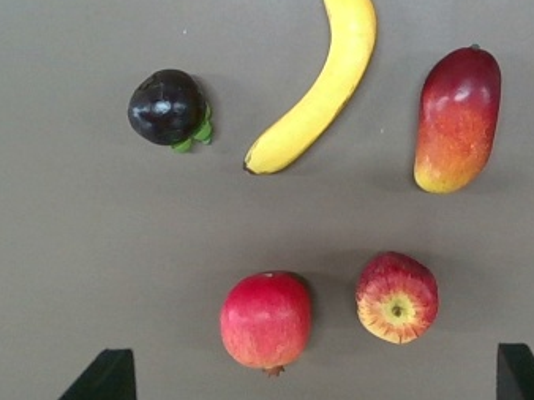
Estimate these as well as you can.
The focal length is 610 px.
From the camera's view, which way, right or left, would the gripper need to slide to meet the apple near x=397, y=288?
right
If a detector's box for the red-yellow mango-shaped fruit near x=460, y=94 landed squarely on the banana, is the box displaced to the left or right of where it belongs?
left
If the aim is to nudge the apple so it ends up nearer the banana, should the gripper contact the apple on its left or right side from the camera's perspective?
right
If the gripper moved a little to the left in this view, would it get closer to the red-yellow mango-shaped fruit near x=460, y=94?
no
